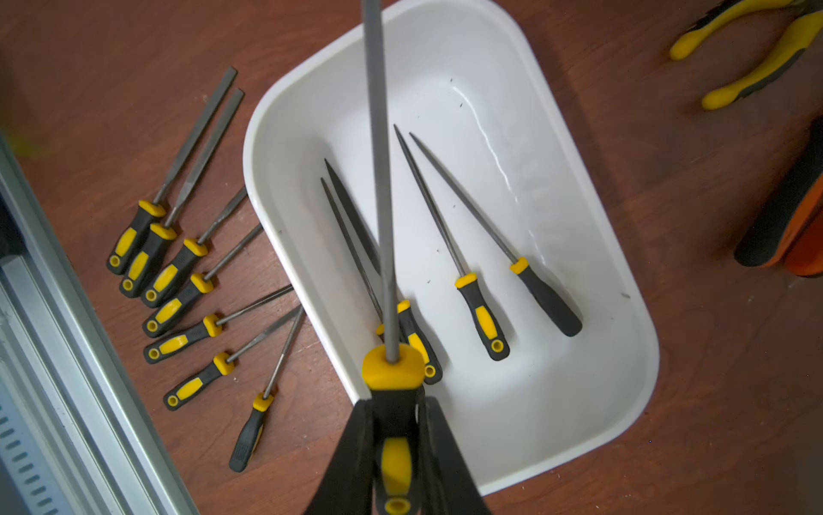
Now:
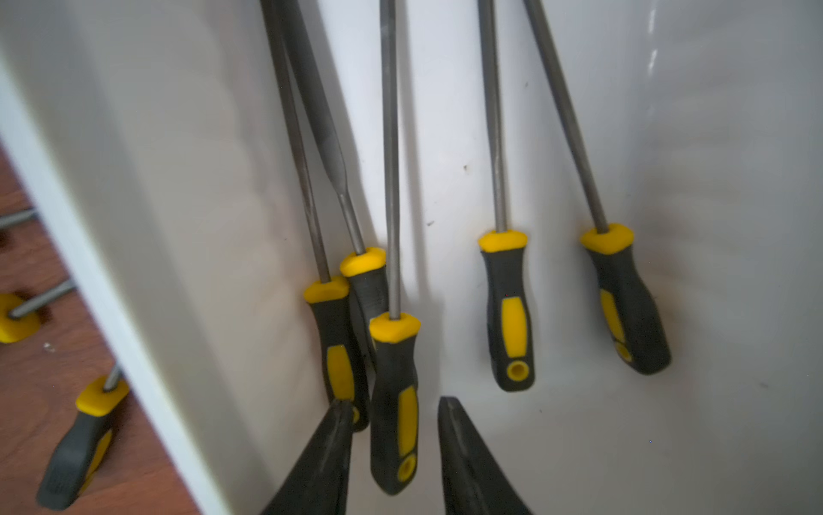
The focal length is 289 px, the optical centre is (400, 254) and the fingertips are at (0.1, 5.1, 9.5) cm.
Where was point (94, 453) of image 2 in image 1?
[257, 435]
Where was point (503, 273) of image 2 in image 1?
[472, 296]
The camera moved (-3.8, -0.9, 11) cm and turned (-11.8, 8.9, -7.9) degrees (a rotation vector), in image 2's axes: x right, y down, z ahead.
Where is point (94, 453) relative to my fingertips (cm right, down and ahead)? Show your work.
In image 1: (257, 435)
Lens distortion: small, but non-square pixels can throw off triangulation
Depth by eye ≈ 11.9 cm
Right of the camera ≈ -12.6 cm
Down from the camera ≈ 7.7 cm
Offset = (right, down, depth) − fingertips = (-12.6, 7.7, 11.9) − (0.1, 5.1, 9.5) = (-12.7, 2.6, 2.4) cm
Between the fingers? no
